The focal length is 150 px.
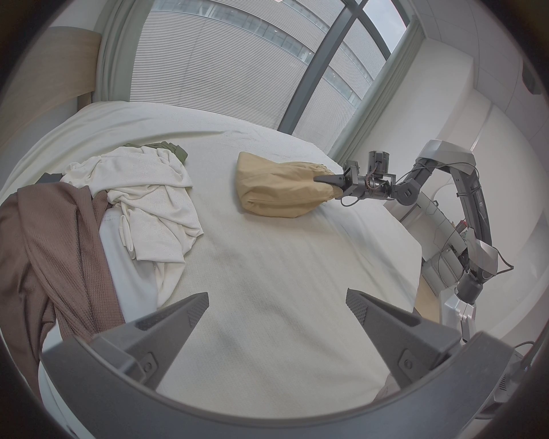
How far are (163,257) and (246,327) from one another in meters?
0.129

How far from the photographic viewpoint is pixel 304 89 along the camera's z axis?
3.504 feet

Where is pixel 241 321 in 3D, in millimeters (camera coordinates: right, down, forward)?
(-39, 124, 155)

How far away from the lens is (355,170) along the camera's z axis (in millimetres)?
315

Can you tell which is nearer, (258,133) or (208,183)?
(208,183)

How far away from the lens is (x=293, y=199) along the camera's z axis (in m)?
0.300

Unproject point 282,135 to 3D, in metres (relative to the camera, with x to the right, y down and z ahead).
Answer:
(0.070, -0.695, 1.116)

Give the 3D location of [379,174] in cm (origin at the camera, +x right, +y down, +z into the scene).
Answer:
(27.3, -11.8, 32.2)

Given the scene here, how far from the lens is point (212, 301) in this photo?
0.159 meters

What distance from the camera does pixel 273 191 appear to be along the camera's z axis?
0.931 feet

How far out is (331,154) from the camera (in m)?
1.696

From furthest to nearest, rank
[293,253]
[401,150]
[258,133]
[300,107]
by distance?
[401,150] → [300,107] → [258,133] → [293,253]

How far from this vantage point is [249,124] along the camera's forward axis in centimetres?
95.7

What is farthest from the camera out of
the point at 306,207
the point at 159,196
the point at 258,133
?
the point at 258,133

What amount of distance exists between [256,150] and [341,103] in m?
1.506

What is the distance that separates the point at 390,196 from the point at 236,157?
18.32 inches

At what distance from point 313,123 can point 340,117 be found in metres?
0.395

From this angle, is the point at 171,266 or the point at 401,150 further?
the point at 401,150

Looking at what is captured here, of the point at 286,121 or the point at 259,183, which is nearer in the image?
the point at 259,183

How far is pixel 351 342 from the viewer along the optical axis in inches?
7.00

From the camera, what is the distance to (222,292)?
0.565ft

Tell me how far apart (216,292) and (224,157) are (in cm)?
38.3

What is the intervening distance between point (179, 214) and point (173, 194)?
0.039m
